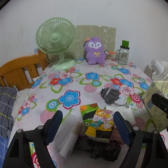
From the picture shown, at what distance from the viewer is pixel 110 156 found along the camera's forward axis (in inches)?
4.06

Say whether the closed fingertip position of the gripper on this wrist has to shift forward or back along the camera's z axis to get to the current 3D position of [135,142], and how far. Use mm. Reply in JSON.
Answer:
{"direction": "back", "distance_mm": 84}

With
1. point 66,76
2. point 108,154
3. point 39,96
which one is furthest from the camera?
point 66,76

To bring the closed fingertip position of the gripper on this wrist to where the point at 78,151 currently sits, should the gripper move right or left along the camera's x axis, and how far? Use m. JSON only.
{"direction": "left", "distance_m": 0.021}

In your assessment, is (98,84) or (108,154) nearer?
(108,154)

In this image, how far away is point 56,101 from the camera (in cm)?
27.5

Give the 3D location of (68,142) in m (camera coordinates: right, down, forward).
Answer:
(-0.036, 0.129, 0.141)

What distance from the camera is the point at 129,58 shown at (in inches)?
25.48

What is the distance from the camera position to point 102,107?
0.24 meters

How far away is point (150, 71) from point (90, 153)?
41.80 inches

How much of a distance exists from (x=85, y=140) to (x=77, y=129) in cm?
3.4

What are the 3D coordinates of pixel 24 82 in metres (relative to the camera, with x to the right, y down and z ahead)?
(-0.635, -0.026, 0.669)

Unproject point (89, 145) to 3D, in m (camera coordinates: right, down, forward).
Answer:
(0.010, 0.128, 0.131)

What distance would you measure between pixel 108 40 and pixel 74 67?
370 mm

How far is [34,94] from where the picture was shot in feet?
0.98

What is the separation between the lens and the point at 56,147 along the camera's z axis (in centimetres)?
14.3

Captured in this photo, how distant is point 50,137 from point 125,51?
60.2 centimetres

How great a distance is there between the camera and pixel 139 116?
7.83 inches

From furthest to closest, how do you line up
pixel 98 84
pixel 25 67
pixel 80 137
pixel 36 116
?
pixel 25 67 > pixel 98 84 > pixel 36 116 > pixel 80 137

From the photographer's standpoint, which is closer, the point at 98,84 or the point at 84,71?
the point at 98,84

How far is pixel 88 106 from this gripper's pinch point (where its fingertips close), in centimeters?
9.6

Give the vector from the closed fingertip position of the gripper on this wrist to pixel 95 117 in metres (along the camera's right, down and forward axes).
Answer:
(0.019, 0.030, 0.037)

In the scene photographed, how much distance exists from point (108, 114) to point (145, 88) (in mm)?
295

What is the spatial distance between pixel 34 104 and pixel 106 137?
27.4cm

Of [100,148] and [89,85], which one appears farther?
[89,85]

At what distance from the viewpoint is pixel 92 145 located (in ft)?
0.42

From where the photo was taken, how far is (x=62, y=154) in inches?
4.50
